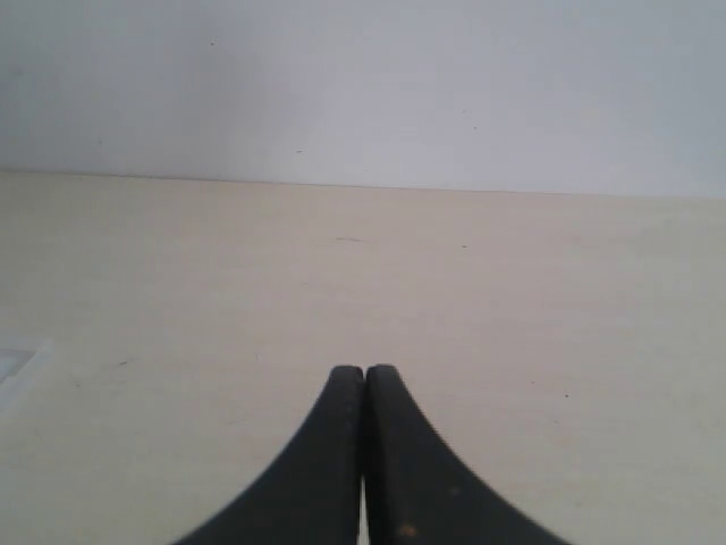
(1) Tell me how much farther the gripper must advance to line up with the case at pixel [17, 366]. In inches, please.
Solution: 10.1 inches
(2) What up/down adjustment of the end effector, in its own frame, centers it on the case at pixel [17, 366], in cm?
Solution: Down by 15.1 centimeters
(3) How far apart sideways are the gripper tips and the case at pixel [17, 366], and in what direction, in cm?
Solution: Left by 24.7 centimeters
